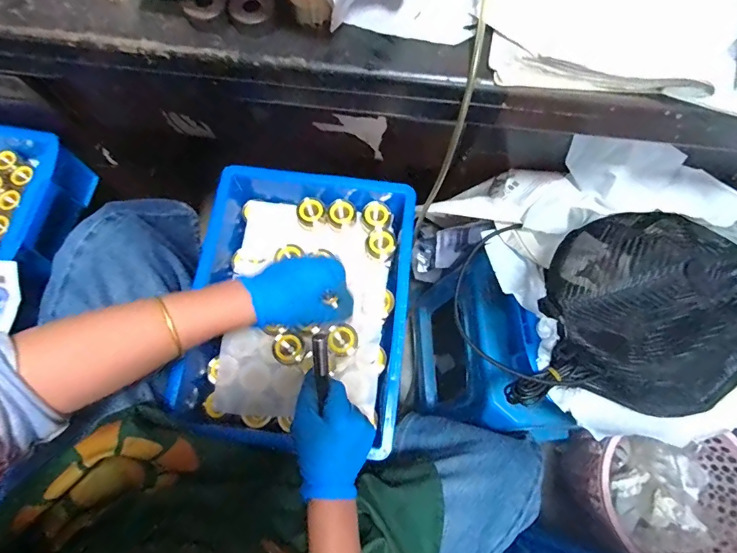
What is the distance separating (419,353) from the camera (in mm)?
908

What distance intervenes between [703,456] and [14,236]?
1231mm

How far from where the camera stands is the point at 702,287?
0.389 metres

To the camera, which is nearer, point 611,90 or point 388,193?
point 611,90

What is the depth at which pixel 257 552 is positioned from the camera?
0.397m

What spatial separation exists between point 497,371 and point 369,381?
198 millimetres

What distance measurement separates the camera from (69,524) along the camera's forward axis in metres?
0.367

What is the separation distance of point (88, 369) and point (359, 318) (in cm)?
30.8

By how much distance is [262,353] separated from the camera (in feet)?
1.752

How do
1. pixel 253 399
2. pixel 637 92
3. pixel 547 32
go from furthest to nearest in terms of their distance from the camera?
1. pixel 253 399
2. pixel 547 32
3. pixel 637 92

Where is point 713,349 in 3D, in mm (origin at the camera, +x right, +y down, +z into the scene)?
(332, 71, 398)

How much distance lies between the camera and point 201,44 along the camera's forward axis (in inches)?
14.91

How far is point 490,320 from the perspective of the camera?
64.0 centimetres

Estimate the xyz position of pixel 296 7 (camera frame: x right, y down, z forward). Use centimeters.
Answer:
(-6.3, -23.5, 36.2)

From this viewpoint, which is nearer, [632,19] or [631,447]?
[632,19]

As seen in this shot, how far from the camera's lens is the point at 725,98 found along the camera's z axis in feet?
1.131

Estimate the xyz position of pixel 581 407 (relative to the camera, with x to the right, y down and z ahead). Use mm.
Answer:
(251, 155, 487)

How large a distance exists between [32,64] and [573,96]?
20.80 inches

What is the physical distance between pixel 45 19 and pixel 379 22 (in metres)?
0.314

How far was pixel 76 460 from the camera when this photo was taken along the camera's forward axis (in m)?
0.365

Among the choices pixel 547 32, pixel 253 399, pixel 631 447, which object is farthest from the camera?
pixel 631 447

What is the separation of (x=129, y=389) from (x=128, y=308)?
137 millimetres

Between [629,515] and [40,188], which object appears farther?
[629,515]
